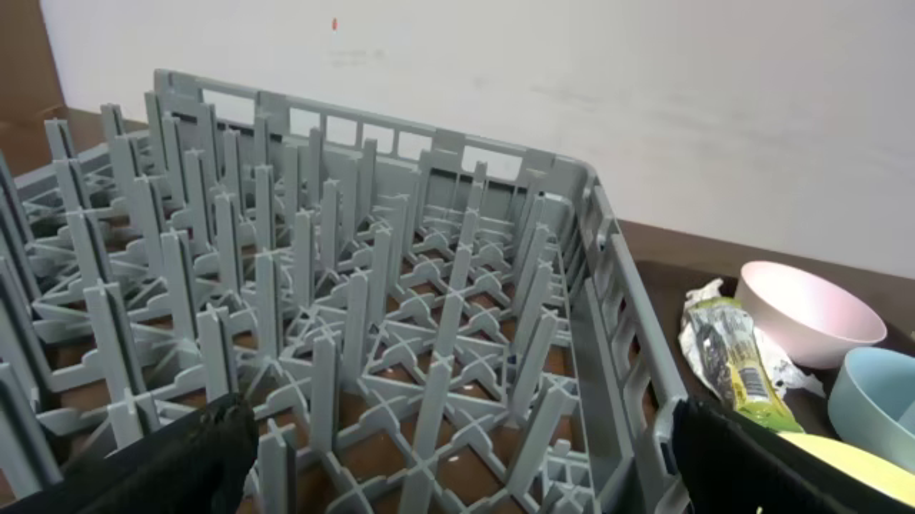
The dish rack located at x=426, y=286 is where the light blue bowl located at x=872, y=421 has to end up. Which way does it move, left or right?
Left.
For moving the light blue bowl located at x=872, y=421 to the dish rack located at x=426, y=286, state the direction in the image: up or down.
Up.
